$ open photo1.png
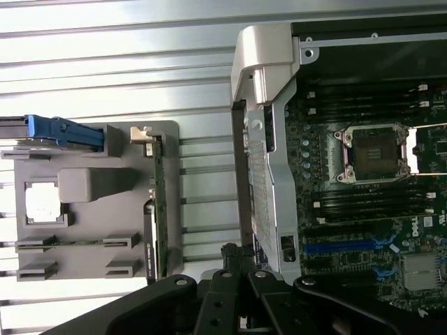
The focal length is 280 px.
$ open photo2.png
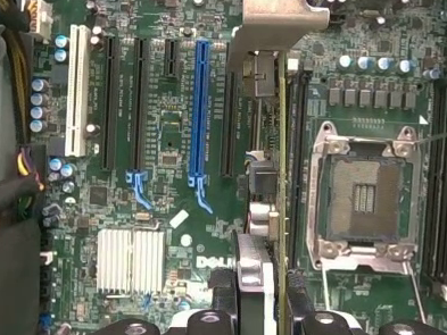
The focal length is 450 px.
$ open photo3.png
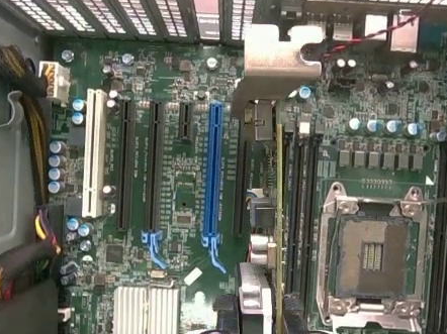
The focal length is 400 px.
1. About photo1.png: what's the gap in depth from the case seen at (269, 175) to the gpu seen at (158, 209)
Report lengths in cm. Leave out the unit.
8.3
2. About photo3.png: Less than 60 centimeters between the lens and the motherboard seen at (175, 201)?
Yes
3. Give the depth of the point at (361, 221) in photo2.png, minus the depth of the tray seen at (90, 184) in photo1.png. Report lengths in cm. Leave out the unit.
8.3
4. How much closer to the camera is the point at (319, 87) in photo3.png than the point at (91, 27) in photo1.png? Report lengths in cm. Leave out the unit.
8.5
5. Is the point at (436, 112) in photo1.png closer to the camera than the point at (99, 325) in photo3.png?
No
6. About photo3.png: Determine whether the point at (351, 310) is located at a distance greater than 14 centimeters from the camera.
Yes
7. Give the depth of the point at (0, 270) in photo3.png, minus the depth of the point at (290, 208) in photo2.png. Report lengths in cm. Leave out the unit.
-9.6
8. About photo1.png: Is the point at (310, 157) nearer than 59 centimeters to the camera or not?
Yes
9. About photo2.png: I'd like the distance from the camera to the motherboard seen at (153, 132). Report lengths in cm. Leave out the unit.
30.5
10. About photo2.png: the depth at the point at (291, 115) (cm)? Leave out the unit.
30.2
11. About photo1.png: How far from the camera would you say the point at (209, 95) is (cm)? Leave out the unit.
36.8
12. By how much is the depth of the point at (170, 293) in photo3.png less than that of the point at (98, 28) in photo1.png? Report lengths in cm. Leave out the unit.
9.3
